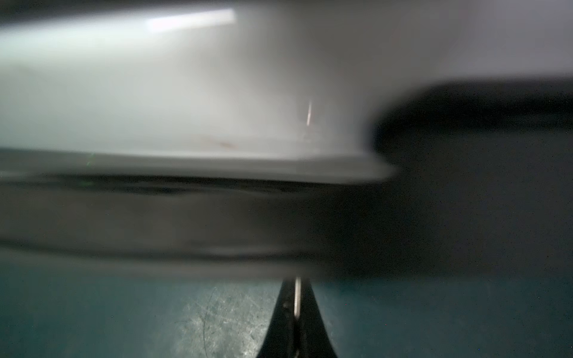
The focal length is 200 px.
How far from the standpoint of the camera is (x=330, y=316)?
0.553 ft

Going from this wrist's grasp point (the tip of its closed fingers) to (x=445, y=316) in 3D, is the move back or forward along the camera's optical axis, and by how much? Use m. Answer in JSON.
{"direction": "forward", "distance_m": 0.060}

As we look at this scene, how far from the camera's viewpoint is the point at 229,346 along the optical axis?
0.18 metres

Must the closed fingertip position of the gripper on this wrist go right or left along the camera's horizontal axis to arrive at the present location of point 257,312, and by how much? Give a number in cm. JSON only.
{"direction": "left", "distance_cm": 2.8}

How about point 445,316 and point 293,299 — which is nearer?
point 293,299

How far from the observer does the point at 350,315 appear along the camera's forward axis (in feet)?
0.55

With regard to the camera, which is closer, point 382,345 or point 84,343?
point 382,345

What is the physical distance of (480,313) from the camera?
15.2cm

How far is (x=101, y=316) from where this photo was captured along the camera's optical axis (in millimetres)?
208

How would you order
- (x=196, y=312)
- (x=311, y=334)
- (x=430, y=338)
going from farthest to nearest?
(x=196, y=312) → (x=430, y=338) → (x=311, y=334)

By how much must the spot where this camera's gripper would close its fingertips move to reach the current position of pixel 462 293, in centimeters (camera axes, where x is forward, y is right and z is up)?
(6.1, 13.6, -3.3)

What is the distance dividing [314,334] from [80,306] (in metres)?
0.28

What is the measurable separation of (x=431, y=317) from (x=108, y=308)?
12.00 inches

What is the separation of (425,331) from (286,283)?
144 mm

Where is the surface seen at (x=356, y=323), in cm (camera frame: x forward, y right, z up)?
(16.6, 5.8, -11.2)

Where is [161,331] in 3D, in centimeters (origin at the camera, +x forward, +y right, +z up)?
(19.4, -12.2, -13.9)

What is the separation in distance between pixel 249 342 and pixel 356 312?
0.10 m

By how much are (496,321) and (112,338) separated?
0.34m

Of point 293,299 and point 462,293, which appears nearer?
point 293,299

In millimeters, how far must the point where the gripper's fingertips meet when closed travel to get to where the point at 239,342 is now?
128

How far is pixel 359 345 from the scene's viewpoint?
162 millimetres

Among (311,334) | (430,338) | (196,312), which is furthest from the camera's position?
(196,312)

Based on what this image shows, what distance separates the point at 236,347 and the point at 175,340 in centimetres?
6.1

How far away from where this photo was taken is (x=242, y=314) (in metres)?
0.18

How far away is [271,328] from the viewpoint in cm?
7.0

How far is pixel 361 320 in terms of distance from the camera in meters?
0.17

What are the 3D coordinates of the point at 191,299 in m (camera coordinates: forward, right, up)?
(0.196, -0.093, -0.111)
